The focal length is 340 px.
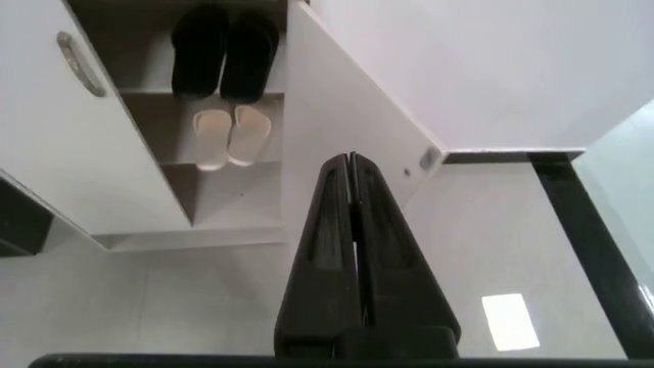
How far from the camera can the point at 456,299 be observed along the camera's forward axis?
42.09 inches

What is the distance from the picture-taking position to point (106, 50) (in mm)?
625

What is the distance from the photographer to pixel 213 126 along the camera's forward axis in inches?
32.84

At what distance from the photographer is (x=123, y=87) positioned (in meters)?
0.601

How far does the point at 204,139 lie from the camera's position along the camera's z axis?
2.695 ft

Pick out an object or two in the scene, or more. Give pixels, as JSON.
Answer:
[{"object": "open door", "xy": [347, 91]}, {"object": "beige slippers", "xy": [230, 135]}]

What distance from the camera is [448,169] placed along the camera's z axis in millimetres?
1242

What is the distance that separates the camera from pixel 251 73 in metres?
0.615

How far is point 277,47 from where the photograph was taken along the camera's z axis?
2.217 feet
